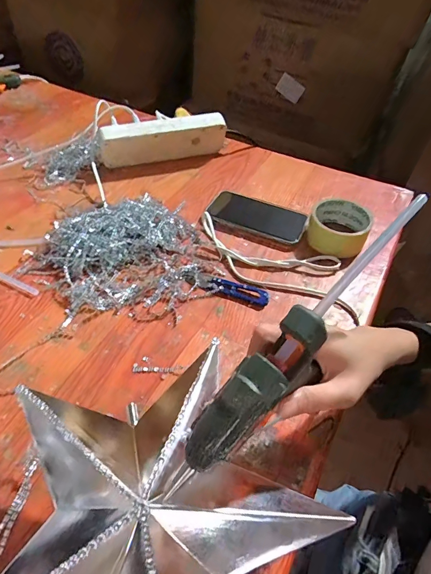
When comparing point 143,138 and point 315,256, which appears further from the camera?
point 143,138

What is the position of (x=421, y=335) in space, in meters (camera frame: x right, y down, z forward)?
(0.183, 0.043, 0.321)

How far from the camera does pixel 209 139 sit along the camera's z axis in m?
0.695

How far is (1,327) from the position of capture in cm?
42.2

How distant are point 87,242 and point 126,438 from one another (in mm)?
303

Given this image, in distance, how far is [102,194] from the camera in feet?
1.957

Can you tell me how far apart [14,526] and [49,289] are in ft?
0.843

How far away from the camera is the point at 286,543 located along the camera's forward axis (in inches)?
9.18

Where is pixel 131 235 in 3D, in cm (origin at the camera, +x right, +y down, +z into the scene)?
(-11.7, -7.2, 50.5)

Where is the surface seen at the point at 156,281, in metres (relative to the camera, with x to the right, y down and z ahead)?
(-0.077, -0.007, 0.472)

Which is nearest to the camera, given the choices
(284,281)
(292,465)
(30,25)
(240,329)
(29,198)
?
(292,465)

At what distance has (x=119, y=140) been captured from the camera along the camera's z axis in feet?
2.049

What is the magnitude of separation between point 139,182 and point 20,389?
447 mm

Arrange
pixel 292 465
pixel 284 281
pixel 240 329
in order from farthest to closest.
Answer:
pixel 284 281
pixel 240 329
pixel 292 465

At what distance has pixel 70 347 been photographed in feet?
1.337

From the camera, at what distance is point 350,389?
10.01 inches

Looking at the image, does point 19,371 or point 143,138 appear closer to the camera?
point 19,371

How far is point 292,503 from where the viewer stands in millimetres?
245

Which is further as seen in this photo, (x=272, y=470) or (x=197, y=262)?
(x=197, y=262)

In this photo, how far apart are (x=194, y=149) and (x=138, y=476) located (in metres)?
0.611

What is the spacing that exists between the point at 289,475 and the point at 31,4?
1.339 m

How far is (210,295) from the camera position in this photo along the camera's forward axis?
0.464m

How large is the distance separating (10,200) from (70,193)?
0.091 metres
